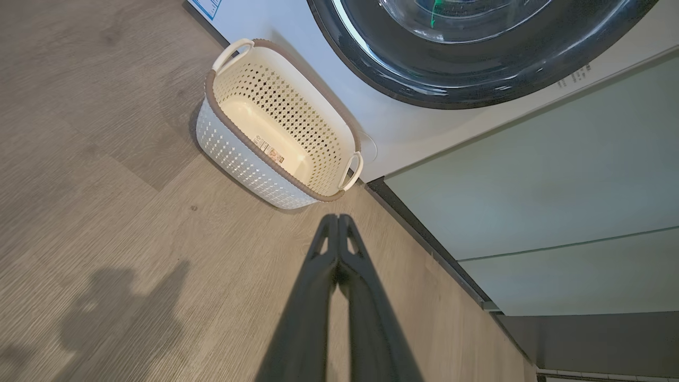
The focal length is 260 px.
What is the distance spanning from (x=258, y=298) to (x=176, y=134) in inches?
13.19

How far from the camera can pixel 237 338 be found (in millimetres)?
426

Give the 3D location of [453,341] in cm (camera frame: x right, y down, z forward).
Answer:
(38.3, 52.7, 86.2)

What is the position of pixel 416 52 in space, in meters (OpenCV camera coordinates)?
(0.127, -0.219, 0.428)

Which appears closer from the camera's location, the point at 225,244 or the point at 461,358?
the point at 225,244

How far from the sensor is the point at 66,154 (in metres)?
0.354

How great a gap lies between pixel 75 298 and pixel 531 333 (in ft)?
4.721

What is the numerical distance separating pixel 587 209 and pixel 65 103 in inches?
39.28

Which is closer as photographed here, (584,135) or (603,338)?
(584,135)

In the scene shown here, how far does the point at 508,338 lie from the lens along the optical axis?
116.3cm

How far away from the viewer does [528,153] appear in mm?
513

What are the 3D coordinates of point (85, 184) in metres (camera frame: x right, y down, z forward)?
(-0.366, -0.001, 0.360)

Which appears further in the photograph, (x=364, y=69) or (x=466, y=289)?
(x=466, y=289)

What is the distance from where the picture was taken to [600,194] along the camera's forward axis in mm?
520

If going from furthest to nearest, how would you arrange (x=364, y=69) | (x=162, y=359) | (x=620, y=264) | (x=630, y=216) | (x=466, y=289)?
(x=466, y=289) → (x=620, y=264) → (x=630, y=216) → (x=364, y=69) → (x=162, y=359)

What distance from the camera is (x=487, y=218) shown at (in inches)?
26.87

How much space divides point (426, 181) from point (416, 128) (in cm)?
16.1

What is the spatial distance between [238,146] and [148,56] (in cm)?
28.7

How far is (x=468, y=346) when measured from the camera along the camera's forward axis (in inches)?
35.86

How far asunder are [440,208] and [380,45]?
1.518 feet

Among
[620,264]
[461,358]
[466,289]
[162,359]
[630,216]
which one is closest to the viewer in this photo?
[162,359]

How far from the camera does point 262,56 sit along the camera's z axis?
0.488 metres

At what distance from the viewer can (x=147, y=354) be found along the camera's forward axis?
0.342 m
